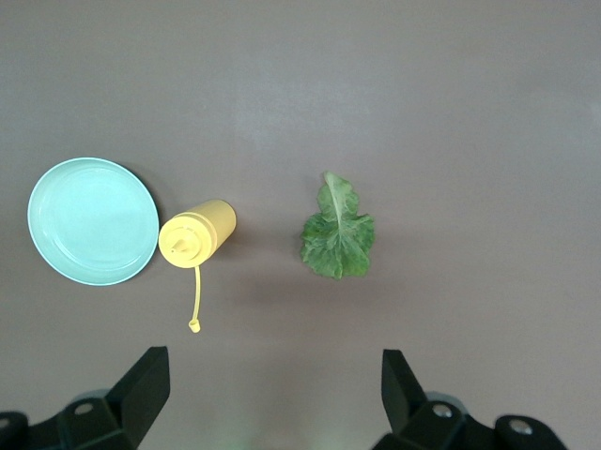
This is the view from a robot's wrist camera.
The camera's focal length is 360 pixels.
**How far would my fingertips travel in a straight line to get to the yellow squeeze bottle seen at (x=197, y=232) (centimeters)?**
Roughly 27.5 centimeters.

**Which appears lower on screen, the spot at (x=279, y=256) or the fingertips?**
The fingertips.

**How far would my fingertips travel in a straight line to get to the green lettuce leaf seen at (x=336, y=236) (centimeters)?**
Roughly 40.6 centimeters.

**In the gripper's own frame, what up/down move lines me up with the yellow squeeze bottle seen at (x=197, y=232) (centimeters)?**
Up by 2.5 centimeters.

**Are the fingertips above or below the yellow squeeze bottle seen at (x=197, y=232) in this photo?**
Below.

